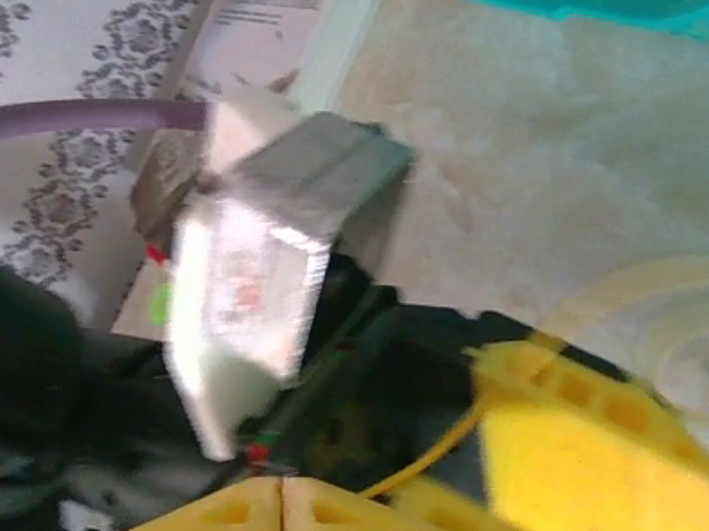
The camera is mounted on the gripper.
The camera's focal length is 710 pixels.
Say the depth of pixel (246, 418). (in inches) 6.5in.
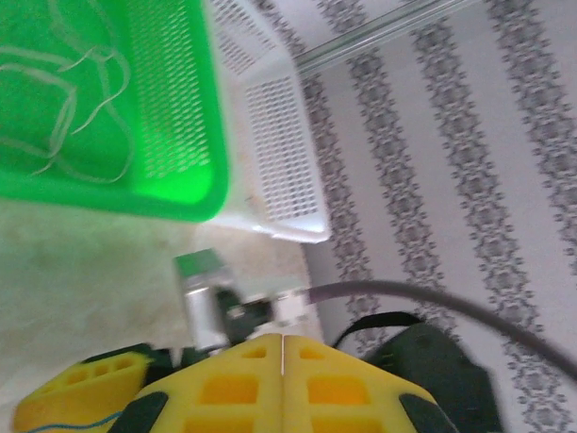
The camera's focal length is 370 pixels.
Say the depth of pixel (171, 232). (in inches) 16.3in.
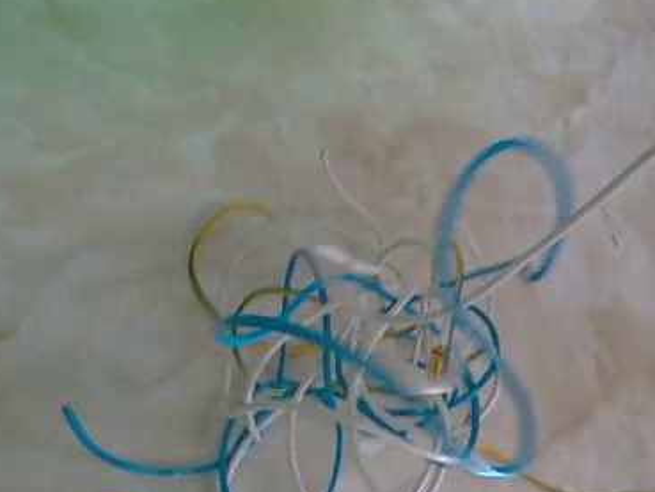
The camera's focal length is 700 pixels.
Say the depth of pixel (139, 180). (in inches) 8.2in.
